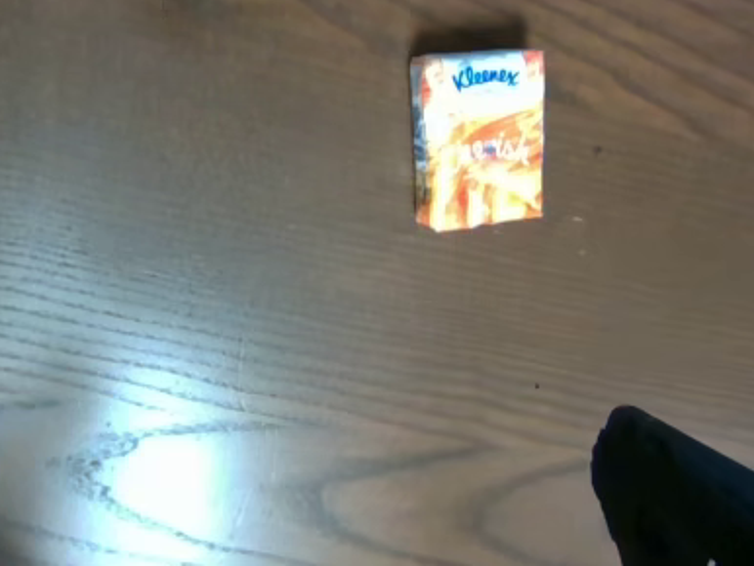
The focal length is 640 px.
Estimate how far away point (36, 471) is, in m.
0.291
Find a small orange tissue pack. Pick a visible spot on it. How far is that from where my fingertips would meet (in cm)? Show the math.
Where the fingertips would meet: at (282, 440), depth ~ 9.5 cm
Small orange tissue pack: at (477, 90), depth ~ 26.1 cm
Ahead = object depth - fingertip depth = 26.1 - 9.5 = 16.6 cm
Right of the fingertips ~ 7.9 cm
Down from the fingertips ~ -8.5 cm
Straight-line distance = sqrt(ahead**2 + right**2 + down**2) = sqrt(16.6**2 + 7.9**2 + (-8.5)**2) = 20.3 cm
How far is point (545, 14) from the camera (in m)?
0.290
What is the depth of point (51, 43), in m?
0.252
